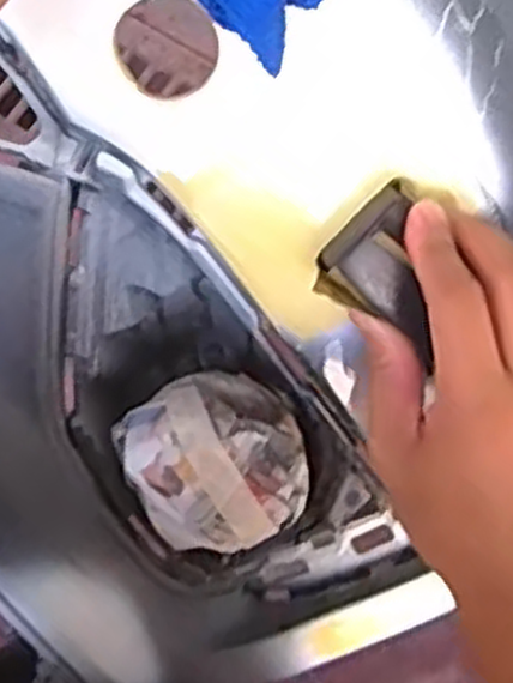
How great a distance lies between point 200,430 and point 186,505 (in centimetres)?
3.7

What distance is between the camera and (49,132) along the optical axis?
40.4 cm

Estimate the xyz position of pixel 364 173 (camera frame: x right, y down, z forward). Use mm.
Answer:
(50, -77, 417)

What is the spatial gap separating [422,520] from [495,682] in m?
0.061

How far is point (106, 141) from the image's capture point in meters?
0.407

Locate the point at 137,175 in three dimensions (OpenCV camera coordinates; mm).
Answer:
(-54, -75, 409)

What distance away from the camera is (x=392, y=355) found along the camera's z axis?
16.07 inches

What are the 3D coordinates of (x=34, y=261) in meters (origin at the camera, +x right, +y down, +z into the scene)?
(-0.105, -0.038, 0.429)

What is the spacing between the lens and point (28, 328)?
446 mm

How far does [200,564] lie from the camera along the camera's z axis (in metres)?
0.548

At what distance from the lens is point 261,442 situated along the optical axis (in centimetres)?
47.4

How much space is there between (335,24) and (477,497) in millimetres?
212

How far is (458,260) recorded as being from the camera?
0.371 metres

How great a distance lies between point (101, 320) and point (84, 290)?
0.065 feet

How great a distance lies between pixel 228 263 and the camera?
1.377 ft

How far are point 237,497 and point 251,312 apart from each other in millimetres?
92

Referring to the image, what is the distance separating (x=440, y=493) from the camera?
0.376 metres
